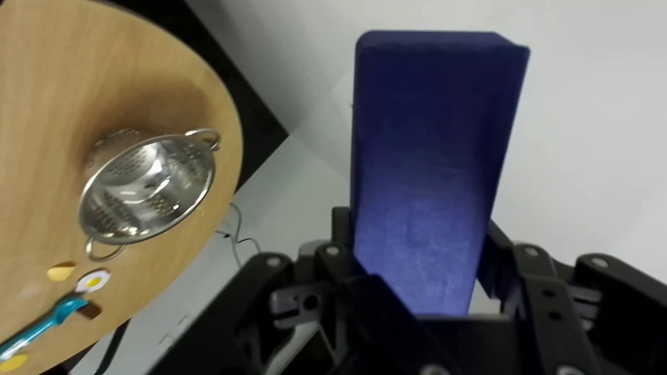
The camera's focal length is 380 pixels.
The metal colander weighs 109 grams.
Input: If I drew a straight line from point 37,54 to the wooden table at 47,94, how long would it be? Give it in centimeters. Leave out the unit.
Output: 6.1
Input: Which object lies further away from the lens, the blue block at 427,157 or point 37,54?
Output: point 37,54
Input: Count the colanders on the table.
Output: One colander
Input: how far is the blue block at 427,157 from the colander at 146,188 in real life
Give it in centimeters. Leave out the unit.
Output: 72.8
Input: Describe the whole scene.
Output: A black gripper holds a dark blue block in front of a pale background. To the left is a rounded wooden table with a metal colander, a teal-handled utensil and a few small toy-like food pieces on it.
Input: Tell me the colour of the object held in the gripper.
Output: It is dark blue.
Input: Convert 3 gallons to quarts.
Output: 12 quarts
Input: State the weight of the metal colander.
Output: 109 grams
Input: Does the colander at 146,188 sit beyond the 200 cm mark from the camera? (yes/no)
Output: No.
